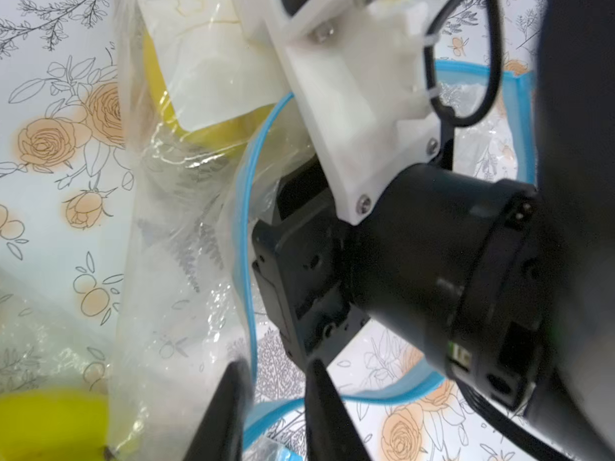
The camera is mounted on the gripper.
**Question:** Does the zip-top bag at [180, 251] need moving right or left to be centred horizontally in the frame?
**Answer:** Right.

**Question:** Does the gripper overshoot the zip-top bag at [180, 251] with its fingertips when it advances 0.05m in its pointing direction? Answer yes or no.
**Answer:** No.

